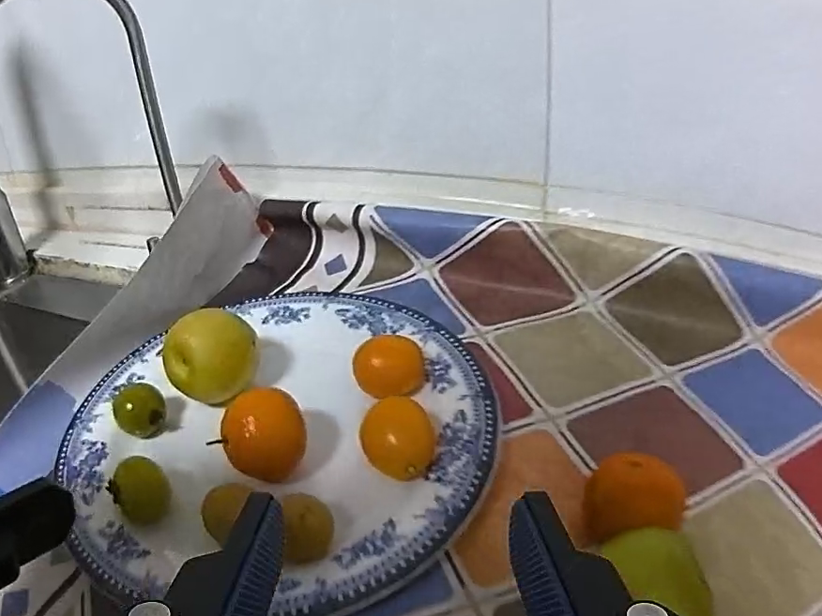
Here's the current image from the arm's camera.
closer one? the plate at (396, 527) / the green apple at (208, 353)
Closer: the plate

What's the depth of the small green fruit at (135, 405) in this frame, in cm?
The depth is 26.8 cm.

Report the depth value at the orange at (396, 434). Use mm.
Somewhere near 238 mm.

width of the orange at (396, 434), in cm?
The orange at (396, 434): about 3.4 cm.

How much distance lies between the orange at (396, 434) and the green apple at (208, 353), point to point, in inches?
4.0 in or so.

